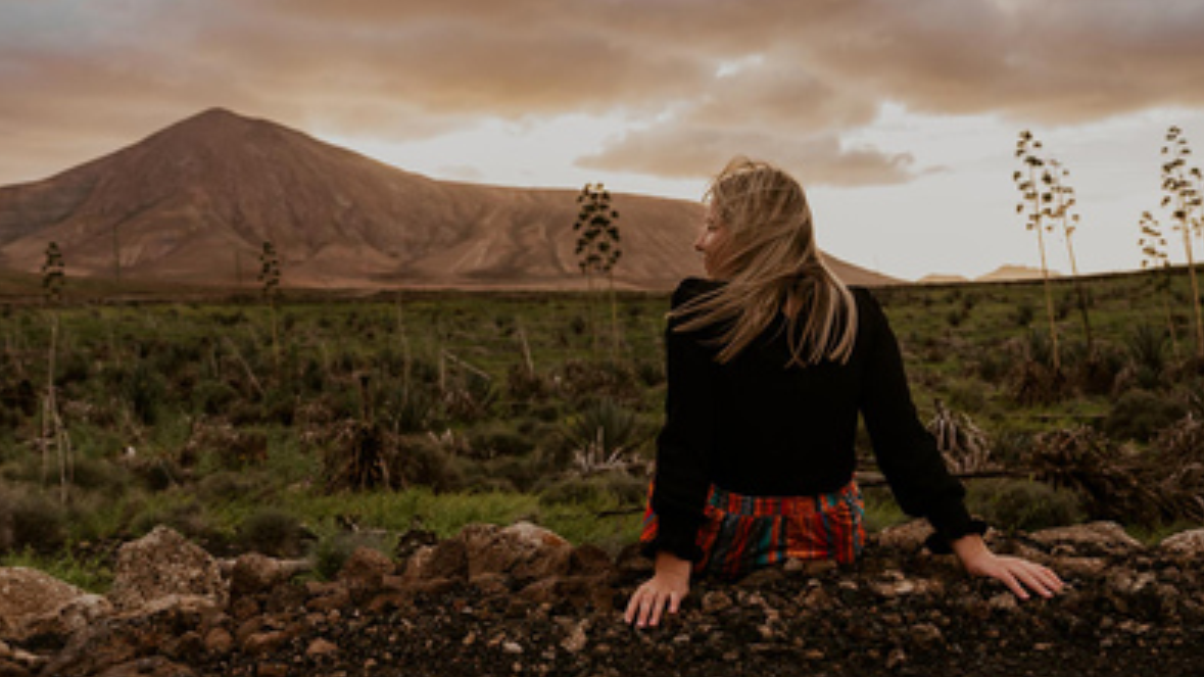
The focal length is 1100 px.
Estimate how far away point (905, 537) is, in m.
4.947
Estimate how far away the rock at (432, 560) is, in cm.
494.1
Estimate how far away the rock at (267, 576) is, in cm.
506.2
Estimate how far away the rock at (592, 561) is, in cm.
453.5
